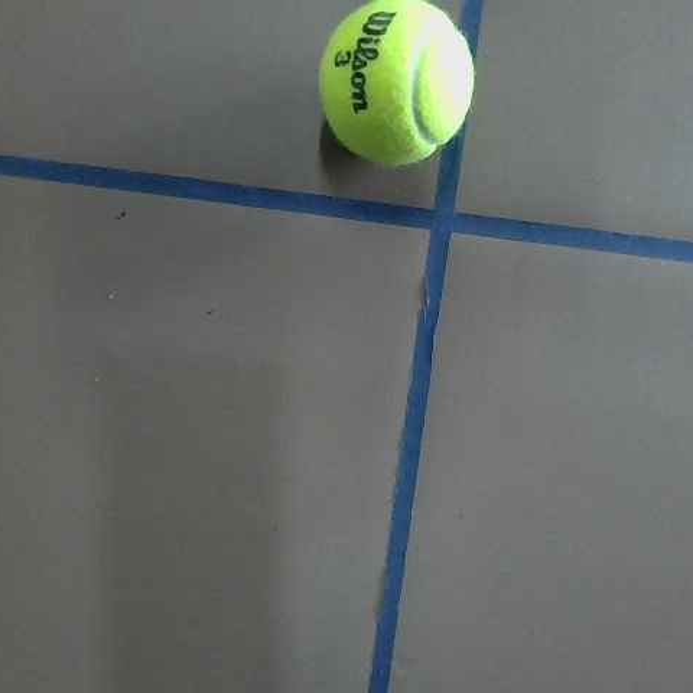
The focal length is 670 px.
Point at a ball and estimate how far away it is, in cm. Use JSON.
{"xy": [397, 64], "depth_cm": 26.1}
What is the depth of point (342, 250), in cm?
33.3
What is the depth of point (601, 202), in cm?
33.0
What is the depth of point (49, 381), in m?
0.339
